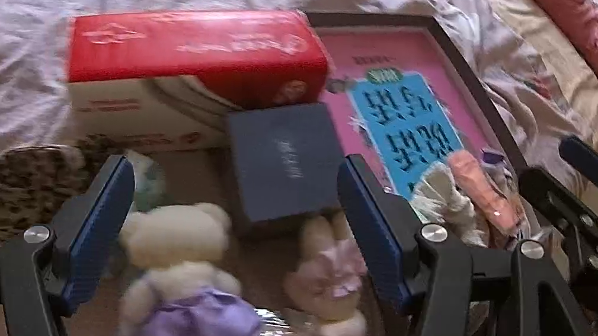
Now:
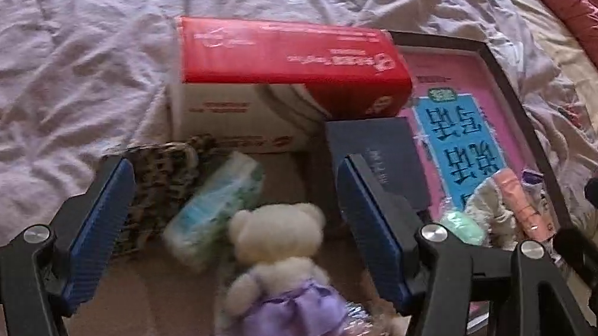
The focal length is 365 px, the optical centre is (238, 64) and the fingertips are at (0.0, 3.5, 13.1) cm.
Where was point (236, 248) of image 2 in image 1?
[128, 253]
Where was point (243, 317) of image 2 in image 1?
[141, 326]
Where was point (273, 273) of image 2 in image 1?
[167, 279]
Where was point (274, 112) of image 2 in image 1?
[169, 107]
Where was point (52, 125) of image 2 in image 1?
out of view
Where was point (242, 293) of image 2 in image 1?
[137, 299]
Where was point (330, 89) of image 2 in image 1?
[227, 78]
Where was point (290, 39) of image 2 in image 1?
[182, 28]
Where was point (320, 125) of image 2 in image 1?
[222, 118]
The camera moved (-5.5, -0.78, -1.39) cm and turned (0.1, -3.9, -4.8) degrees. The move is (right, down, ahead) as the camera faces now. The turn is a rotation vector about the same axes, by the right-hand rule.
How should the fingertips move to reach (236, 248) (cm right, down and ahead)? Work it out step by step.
In image 1: (128, 253)
Lens distortion: too large to triangulate
Depth ≈ 19.3 cm
Right of the camera ≈ -0.1 cm
Down from the camera ≈ 10.7 cm
From the fingertips = (right, down, depth) - fingertips = (-0.1, 10.7, 19.3) - (0.0, 3.5, 13.1) = (-0.1, 7.2, 6.2) cm
Between the fingers? no
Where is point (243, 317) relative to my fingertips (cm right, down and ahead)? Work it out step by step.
In image 1: (141, 326)
Lens distortion: too large to triangulate
Depth ≈ 17.0 cm
Right of the camera ≈ 0.3 cm
Down from the camera ≈ 14.3 cm
From the fingertips = (right, down, depth) - fingertips = (0.3, 14.3, 17.0) - (0.0, 3.5, 13.1) = (0.3, 10.8, 3.9) cm
Between the fingers? no
